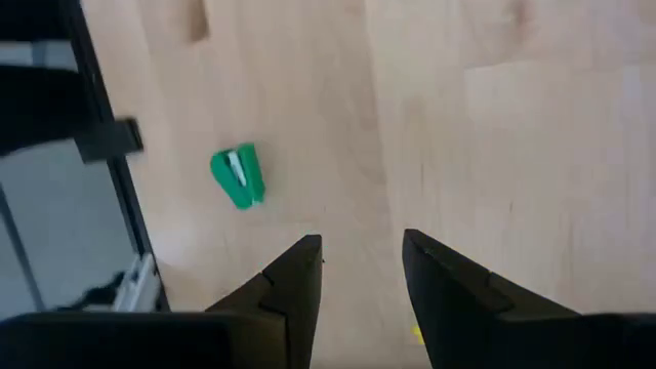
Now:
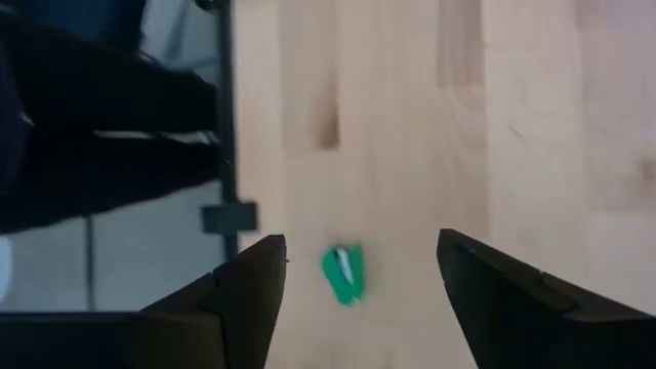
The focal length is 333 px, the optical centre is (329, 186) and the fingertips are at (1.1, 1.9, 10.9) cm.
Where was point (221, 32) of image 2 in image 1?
out of view
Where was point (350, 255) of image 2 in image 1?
[240, 157]
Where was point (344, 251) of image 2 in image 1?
[235, 154]
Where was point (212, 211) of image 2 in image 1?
[87, 137]
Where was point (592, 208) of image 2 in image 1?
[470, 64]
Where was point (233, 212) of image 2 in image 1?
[110, 134]
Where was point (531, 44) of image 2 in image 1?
out of view
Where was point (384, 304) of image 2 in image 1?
[285, 203]
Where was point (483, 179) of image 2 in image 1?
[365, 55]
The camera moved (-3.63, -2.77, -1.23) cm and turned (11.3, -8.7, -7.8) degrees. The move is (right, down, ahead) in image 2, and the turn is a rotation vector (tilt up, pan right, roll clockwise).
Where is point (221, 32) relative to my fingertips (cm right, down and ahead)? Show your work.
Same point in image 1: out of view, so can't triangulate
Depth by eye ≈ 27.8 cm
Right of the camera = (x − centre x) × depth / focal length = (221 − 329) × 27.8 / 333 = -9.0 cm
Down from the camera = (y − centre y) × depth / focal length = (32 − 186) × 27.8 / 333 = -12.9 cm
From the fingertips = (right, down, depth) − fingertips = (-9.0, -12.9, 27.8) − (1.1, 1.9, 10.9) = (-10.1, -14.8, 16.9) cm
Between the fingers? no
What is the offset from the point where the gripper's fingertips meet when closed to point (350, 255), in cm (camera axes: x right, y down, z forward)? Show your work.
Same point in image 1: (240, 157)
Lens distortion: small
With the camera's turn undone = (240, 157) rotated by (-11.3, 8.7, 7.8) degrees = (293, 215)
Shift in x = 293 − 350 = -57 px
Pixels from centre = 293 − 329 = -36 px
Depth = (focal length × move right − pixels from centre × move ahead) / shift = (333 × (-3.63) − (-36) × (-1.23)) / (-57) = (-1208.79 − 44.28) / (-57) = -1253.07 / (-57) = 22.0 cm
Right of the camera = (x − centre x) × depth / focal length = (350 − 329) × 22.0 / 333 = 1.4 cm
Down from the camera = (y − centre y) × depth / focal length = (255 − 186) × 22.0 / 333 = 4.6 cm
From the fingertips = (right, down, depth) − fingertips = (1.4, 4.6, 22.0) − (1.1, 1.9, 10.9) = (0.3, 2.7, 11.1) cm
Between the fingers? no
